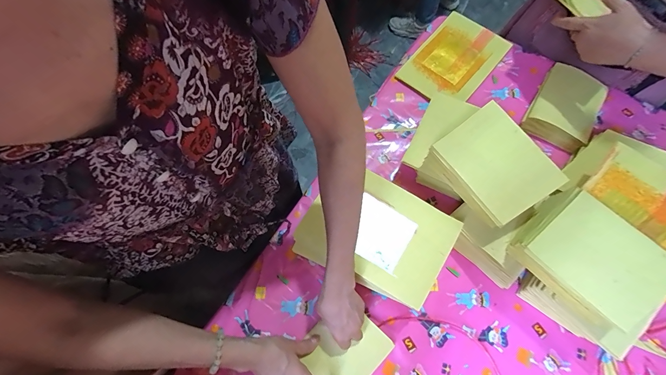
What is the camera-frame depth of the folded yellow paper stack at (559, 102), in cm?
63.7
